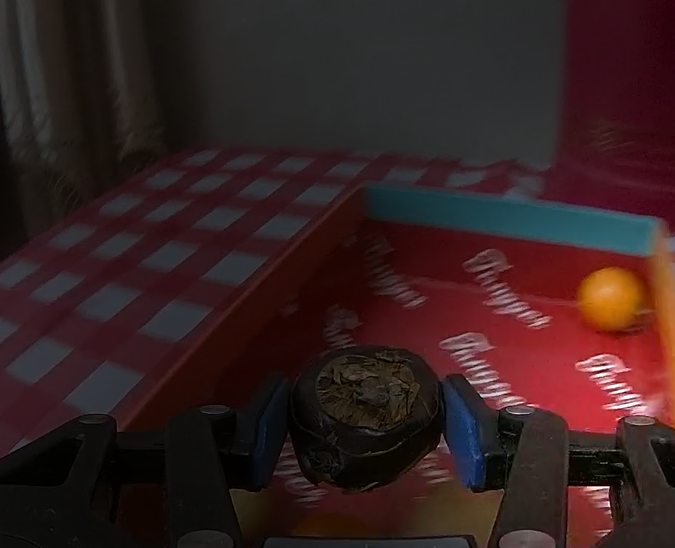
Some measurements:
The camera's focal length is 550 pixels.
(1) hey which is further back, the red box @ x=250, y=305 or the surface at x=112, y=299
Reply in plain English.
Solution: Between the red box @ x=250, y=305 and the surface at x=112, y=299, the one lying at greater depth is the surface at x=112, y=299.
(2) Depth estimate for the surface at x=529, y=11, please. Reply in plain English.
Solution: The scene depth at the surface at x=529, y=11 is 17.5 inches.
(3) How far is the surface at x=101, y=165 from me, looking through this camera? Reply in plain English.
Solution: Looking through the camera, the surface at x=101, y=165 is about 23.7 inches away.
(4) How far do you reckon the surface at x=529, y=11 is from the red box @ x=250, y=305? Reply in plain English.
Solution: The surface at x=529, y=11 and the red box @ x=250, y=305 sit about 15.9 inches from each other.
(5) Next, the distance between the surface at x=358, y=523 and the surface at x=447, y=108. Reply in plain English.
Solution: The direct distance between the surface at x=358, y=523 and the surface at x=447, y=108 works out to 17.2 inches.
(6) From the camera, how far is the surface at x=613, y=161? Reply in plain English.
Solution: Looking through the camera, the surface at x=613, y=161 is about 13.7 inches away.
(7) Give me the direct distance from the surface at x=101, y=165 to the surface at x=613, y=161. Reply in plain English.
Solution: The surface at x=613, y=161 lies at a distance from the surface at x=101, y=165 of about 21.3 inches.
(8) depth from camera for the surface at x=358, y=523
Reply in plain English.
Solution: Relative to the camera, the surface at x=358, y=523 sits at a depth of 7.1 inches.
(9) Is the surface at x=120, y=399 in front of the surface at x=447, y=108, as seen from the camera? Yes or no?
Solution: yes
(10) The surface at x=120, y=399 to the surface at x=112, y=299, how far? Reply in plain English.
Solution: The surface at x=120, y=399 and the surface at x=112, y=299 are 3.9 inches apart.
